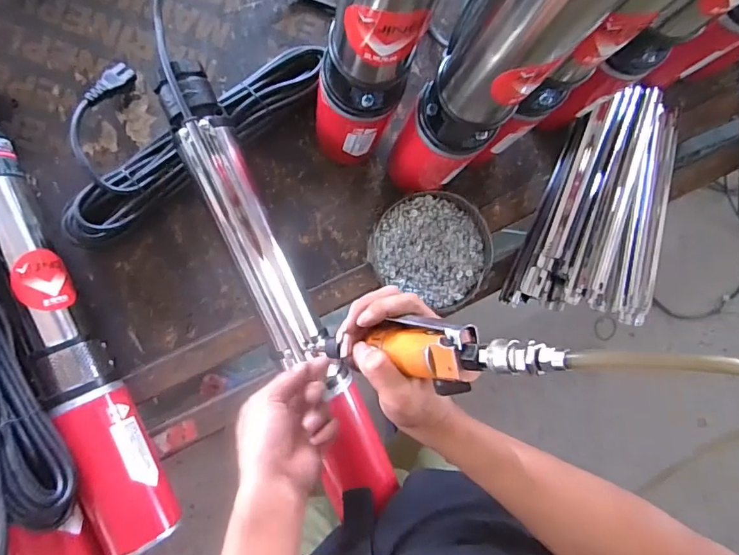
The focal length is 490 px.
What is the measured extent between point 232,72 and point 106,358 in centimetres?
35.7

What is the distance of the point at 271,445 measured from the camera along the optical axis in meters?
0.398

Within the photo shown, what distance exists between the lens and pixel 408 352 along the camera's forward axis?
14.35 inches

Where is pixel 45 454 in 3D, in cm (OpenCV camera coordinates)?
(-29.6, 16.1, 44.9)

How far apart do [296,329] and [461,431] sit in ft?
0.644

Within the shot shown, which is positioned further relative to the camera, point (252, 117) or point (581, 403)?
point (581, 403)

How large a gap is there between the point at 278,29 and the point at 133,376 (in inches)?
17.52

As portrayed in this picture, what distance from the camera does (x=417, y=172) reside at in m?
0.529

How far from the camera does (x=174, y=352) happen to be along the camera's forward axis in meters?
0.566

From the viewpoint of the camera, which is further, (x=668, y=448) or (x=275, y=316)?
(x=668, y=448)

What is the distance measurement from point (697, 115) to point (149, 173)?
28.06 inches

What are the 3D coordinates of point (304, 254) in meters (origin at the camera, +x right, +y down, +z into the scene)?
(-0.078, -0.028, 0.588)

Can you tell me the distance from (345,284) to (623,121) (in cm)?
39.4

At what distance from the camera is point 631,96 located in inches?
23.39

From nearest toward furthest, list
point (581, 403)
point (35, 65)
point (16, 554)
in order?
point (16, 554) → point (35, 65) → point (581, 403)

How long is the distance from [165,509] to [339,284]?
0.302 metres

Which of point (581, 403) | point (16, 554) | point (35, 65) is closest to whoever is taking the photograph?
point (16, 554)

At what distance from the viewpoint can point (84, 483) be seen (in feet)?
1.598

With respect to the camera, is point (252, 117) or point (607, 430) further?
point (607, 430)

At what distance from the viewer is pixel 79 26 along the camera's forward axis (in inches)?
22.27

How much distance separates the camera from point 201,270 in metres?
0.580

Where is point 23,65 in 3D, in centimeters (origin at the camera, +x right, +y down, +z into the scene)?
(-39.2, -24.0, 55.8)

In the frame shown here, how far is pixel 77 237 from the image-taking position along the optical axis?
20.21 inches
